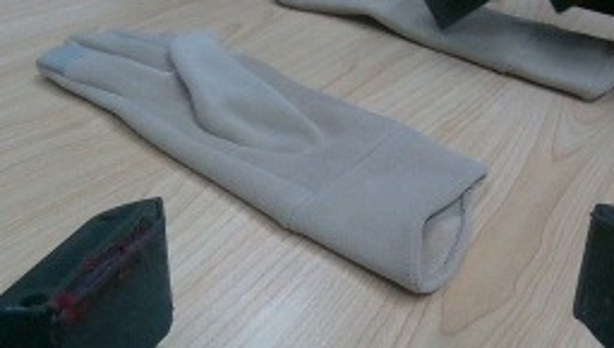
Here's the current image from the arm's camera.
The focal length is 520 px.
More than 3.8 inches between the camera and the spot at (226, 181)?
yes
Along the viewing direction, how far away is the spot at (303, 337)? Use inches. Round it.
6 inches
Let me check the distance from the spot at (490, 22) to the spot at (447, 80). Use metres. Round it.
0.07 metres
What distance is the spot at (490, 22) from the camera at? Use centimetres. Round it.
36 centimetres
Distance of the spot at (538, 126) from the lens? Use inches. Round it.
11 inches
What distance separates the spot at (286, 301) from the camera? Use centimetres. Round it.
17 centimetres
